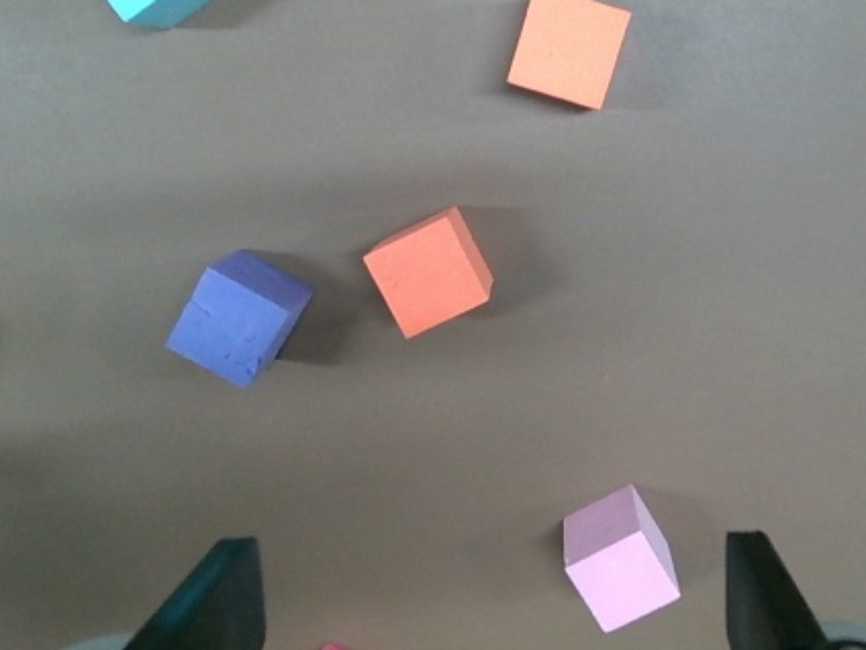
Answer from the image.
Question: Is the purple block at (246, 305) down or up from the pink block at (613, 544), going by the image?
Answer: Up.

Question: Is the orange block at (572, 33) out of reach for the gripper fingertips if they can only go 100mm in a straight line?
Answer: Yep.

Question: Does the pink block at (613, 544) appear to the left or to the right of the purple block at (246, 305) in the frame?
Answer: Right.

